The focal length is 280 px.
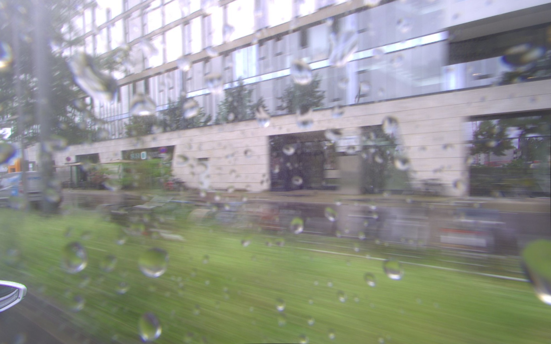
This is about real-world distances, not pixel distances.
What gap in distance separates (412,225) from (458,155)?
36.9 feet

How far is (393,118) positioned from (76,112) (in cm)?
1551

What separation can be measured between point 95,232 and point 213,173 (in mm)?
16752

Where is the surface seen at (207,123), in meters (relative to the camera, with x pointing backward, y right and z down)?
(-23.01, -5.55, -4.21)

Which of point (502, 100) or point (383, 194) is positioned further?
point (383, 194)

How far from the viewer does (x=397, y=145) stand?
14.7m

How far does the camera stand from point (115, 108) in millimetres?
4193

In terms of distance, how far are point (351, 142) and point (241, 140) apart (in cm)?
820

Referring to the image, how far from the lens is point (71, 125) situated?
1366cm

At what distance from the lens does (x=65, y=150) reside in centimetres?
3528

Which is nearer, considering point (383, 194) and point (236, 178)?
point (383, 194)

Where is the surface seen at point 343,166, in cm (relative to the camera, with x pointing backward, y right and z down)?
(-1545, 373, -59)

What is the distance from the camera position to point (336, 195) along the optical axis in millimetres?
16197

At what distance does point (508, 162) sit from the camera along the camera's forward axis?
19092 millimetres

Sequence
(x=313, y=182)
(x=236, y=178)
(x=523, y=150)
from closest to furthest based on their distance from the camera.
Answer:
(x=523, y=150) < (x=236, y=178) < (x=313, y=182)

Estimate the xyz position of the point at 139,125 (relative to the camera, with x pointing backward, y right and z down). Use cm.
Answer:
(-443, -213, -78)

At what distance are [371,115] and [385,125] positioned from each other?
2.96ft

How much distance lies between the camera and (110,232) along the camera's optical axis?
493 centimetres

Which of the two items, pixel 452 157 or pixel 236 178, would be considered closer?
pixel 452 157

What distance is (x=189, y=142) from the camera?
75.8ft

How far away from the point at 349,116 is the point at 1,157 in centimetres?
6116

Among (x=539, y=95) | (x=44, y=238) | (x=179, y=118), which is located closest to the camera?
(x=44, y=238)

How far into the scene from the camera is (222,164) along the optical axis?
2122cm
